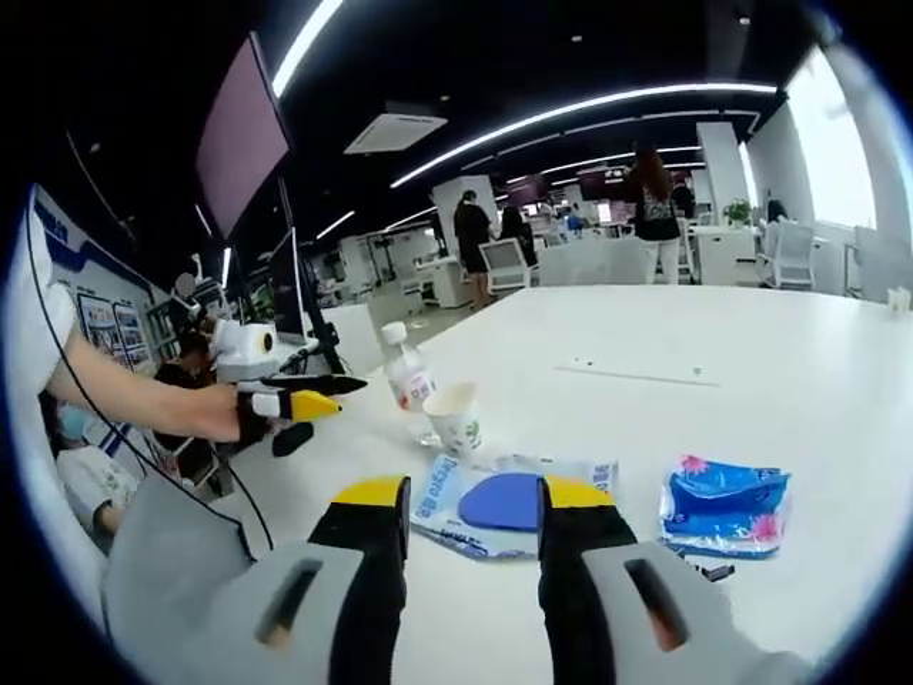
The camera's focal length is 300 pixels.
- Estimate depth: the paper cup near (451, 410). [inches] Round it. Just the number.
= 14
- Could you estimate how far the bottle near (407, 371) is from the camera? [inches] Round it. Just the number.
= 15
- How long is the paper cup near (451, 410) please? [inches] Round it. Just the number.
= 3
